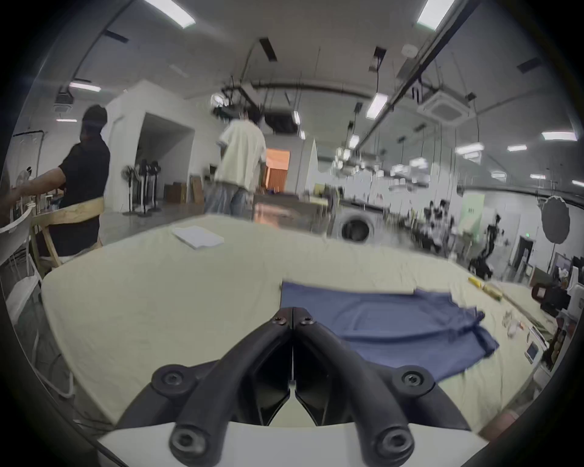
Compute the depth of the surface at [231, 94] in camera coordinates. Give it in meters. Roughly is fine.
4.35 meters
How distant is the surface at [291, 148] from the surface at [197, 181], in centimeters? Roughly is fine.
386 centimeters
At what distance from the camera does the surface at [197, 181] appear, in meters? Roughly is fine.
4.80 meters
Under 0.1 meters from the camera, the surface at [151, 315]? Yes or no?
No
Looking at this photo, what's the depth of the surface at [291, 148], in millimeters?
6463 millimeters
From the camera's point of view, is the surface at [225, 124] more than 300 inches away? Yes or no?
No
